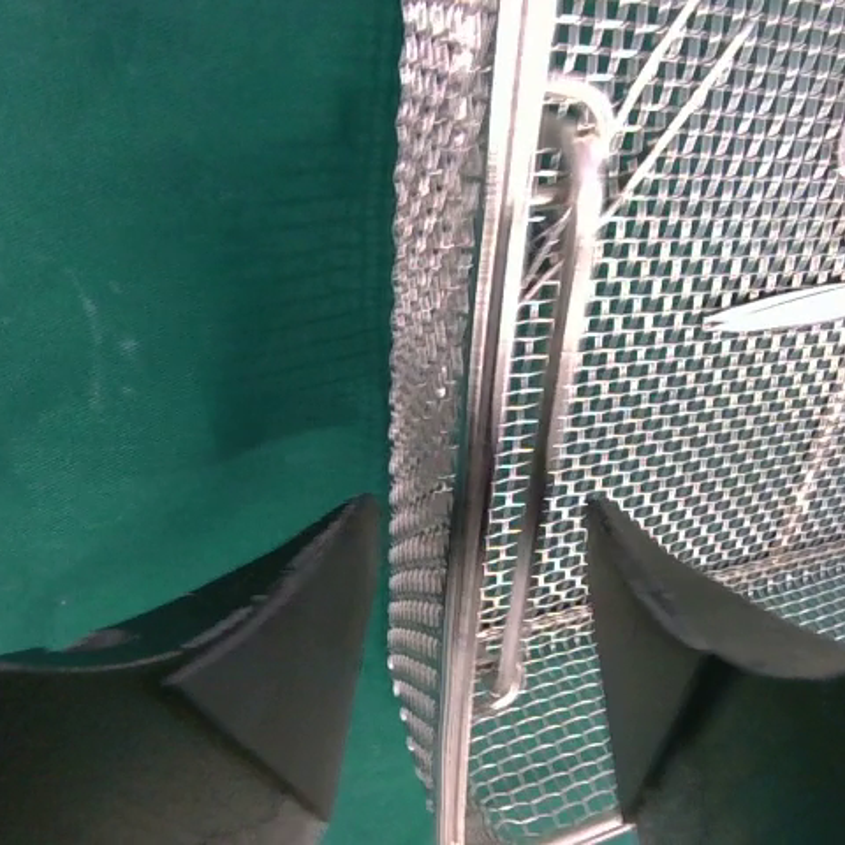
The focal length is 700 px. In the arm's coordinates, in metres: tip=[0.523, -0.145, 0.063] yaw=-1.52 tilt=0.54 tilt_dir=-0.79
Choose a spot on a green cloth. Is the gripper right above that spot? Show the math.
Green cloth: at (171, 168)
Where the gripper would land: (426, 422)
Offset right in the picture: about -0.048 m
Offset up in the picture: about 0.068 m
Picture right, in the arm's axes = (cos(yaw), sin(yaw)) = (cos(-1.52), sin(-1.52)) = (0.051, -0.999)
Picture up, in the arm's axes = (-sin(yaw), cos(yaw)) = (0.999, 0.051)
Move = offset right * picture right + offset up * picture up = -0.048 * (0.051, -0.999) + 0.068 * (0.999, 0.051) = (0.065, 0.051) m
Target = tip + move = (0.523, -0.145) + (0.065, 0.051) = (0.588, -0.094) m
Length of the move = sqrt(0.065^2 + 0.051^2) = 0.083 m
Lined up (within 0.02 m)? 0.083 >= 0.02, so no
